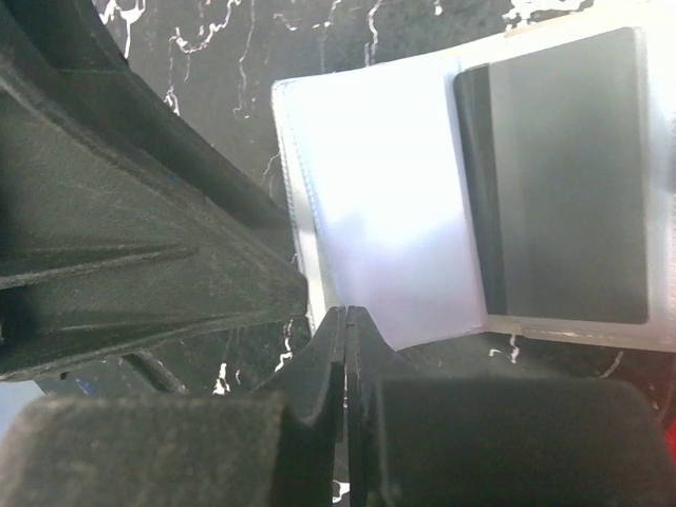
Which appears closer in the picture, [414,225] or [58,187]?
[58,187]

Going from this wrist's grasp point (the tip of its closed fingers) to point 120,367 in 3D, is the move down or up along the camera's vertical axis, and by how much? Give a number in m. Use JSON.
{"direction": "down", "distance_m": 0.067}

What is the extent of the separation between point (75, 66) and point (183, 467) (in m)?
0.132

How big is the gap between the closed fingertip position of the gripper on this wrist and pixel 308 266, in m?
0.027

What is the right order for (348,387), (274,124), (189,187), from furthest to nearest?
(274,124) > (189,187) > (348,387)

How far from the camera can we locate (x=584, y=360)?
15.8 centimetres

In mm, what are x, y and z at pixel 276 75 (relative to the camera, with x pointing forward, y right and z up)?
(205, -27, 79)

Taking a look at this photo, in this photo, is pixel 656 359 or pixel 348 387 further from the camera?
pixel 656 359

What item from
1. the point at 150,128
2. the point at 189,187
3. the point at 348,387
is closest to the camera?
the point at 348,387

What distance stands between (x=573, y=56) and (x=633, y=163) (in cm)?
3.7

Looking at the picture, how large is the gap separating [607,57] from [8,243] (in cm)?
16.4

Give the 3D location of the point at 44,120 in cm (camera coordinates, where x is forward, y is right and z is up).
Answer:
(9.3, -5.8, 2.6)

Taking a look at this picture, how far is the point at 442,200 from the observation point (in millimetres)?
161

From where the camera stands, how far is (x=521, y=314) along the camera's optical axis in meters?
0.163

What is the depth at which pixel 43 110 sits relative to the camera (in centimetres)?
9.1

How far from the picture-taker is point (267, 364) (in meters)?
0.255

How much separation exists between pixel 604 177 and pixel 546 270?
0.115 ft

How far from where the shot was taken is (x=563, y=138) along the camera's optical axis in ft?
0.458

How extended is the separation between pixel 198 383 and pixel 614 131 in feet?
0.877

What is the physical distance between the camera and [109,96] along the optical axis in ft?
0.438

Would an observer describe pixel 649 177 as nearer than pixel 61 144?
No

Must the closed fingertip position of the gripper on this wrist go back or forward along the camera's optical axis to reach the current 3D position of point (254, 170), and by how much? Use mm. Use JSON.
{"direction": "forward", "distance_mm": 77}

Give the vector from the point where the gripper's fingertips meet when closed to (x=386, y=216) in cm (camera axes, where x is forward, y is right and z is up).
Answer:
(1.1, 1.4, 3.4)

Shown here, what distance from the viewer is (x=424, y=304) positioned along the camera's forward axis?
0.169 metres

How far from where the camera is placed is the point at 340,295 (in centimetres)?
16.5

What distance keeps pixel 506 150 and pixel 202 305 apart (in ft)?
0.354

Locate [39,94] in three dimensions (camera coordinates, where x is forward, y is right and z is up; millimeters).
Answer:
(89, -57, 30)
